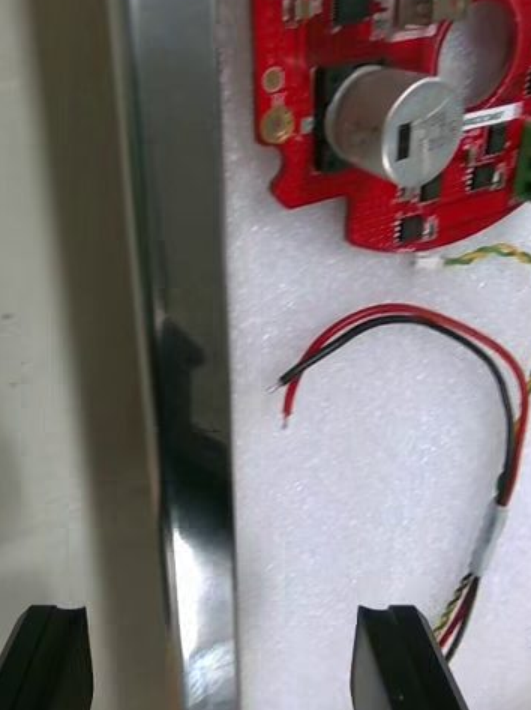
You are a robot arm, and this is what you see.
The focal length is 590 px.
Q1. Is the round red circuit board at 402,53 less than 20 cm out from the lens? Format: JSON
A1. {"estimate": true}

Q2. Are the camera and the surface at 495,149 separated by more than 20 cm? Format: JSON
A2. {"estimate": false}

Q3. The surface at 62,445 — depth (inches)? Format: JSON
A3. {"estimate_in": 4.2}

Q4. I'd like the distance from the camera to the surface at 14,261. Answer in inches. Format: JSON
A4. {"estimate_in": 3.6}

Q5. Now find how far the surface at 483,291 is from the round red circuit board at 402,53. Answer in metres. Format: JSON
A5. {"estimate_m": 0.065}

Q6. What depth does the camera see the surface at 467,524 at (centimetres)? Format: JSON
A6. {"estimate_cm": 18.8}

